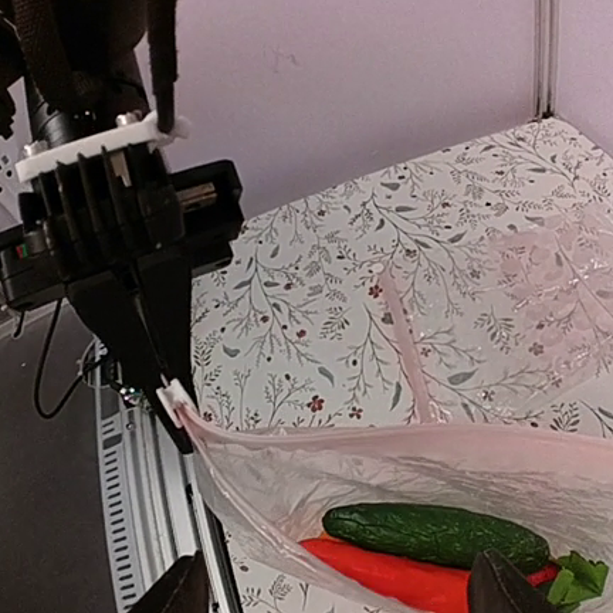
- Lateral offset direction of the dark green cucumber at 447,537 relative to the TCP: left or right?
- The answer is right.
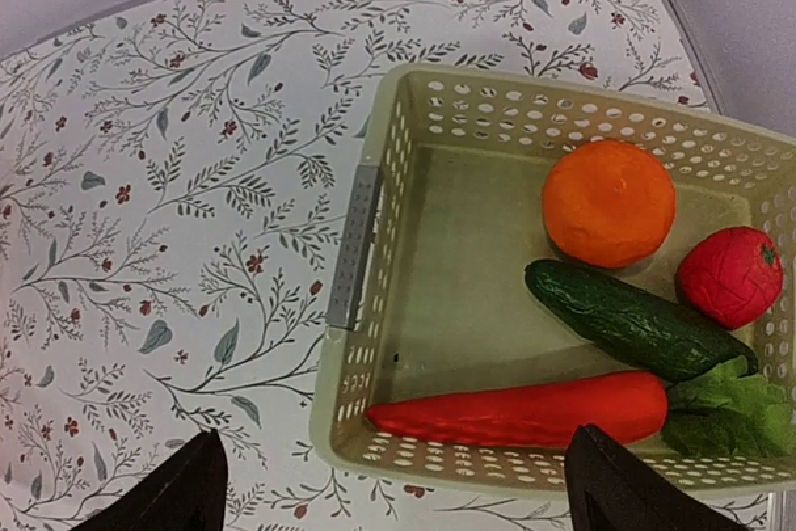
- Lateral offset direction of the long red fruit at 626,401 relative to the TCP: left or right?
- The answer is right.
